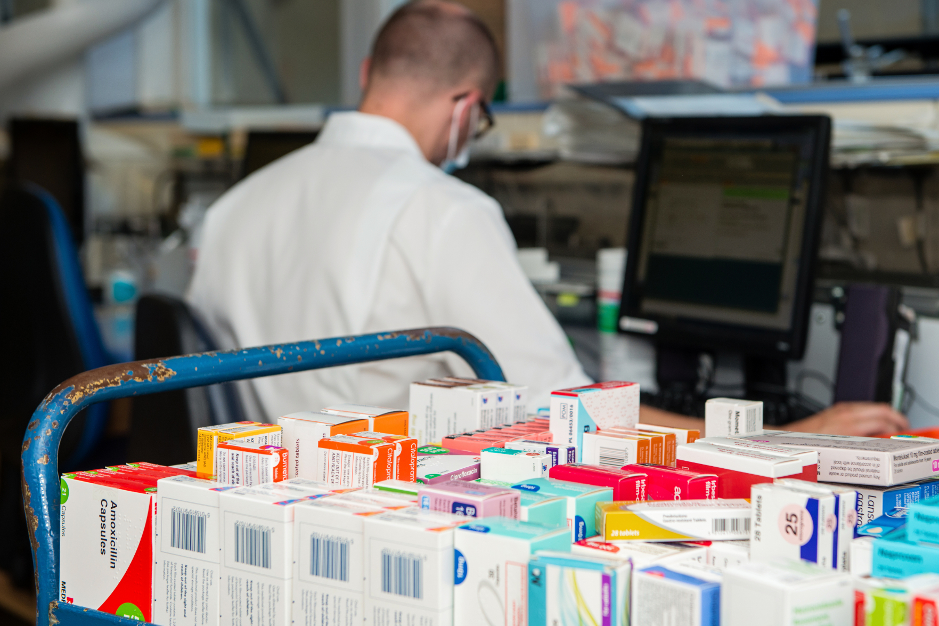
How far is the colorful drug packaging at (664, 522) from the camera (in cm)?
107.7
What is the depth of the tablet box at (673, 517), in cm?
107.7
